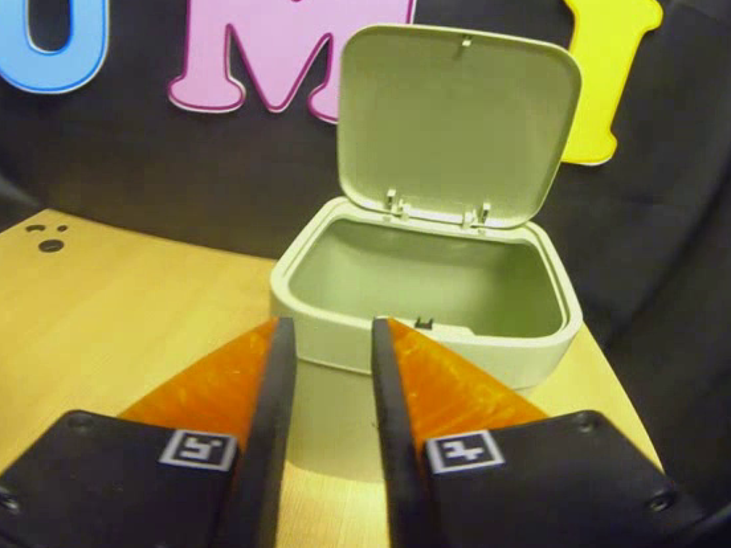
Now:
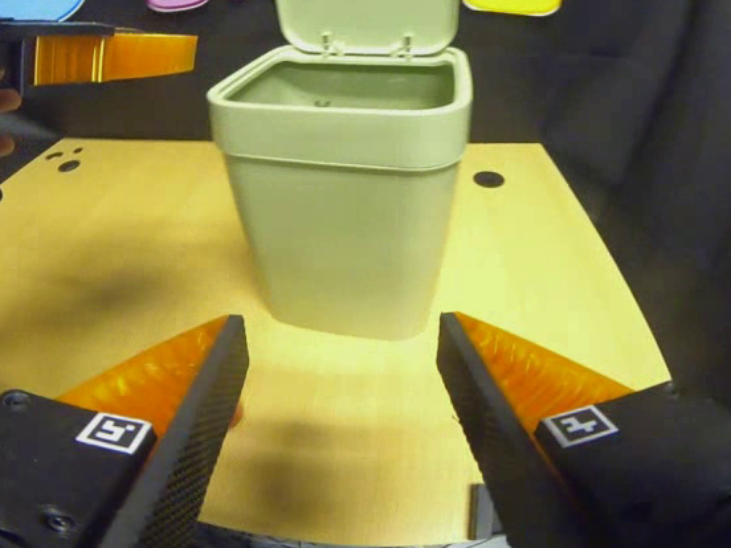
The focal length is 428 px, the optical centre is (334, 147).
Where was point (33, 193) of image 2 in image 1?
[10, 271]
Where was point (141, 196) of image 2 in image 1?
[131, 305]
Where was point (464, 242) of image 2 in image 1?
hidden
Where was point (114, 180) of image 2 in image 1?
[102, 275]
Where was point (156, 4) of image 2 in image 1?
[179, 99]
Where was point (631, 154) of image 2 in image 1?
[646, 294]
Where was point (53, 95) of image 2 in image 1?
[39, 161]
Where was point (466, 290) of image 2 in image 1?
hidden
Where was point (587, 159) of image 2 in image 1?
[605, 303]
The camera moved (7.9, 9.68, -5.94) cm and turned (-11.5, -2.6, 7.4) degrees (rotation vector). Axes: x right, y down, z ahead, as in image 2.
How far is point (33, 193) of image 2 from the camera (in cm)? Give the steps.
In image 1: (10, 271)
Lens distortion: too large to triangulate
Estimated depth: about 70.1 cm
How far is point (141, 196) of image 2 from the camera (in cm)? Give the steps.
In image 1: (131, 305)
Lens distortion: too large to triangulate
Estimated depth: about 68.2 cm
